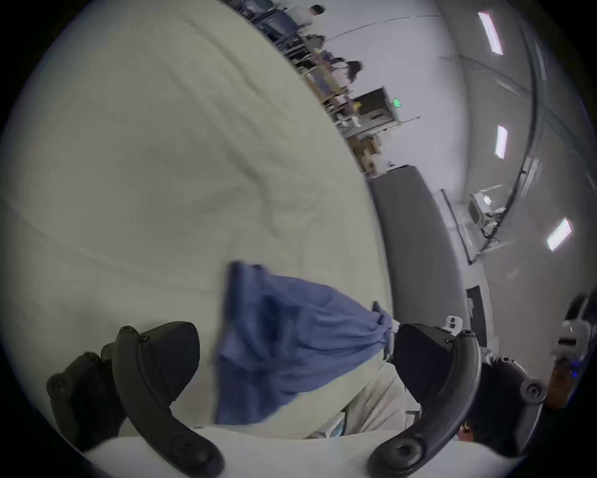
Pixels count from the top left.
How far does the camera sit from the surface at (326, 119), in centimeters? The estimated depth of the surface at (326, 119) from the camera is 92.6 cm.
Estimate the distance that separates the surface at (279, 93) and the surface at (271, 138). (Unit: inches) The surface at (271, 138) lies at a distance from the surface at (279, 93) of about 9.5 in.
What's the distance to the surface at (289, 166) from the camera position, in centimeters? Looking through the camera, the surface at (289, 166) is about 30.5 cm away.
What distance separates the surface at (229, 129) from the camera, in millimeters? Along the camera's viewing axis, the surface at (229, 129) is 191 mm out.
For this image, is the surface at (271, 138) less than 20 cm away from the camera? No.
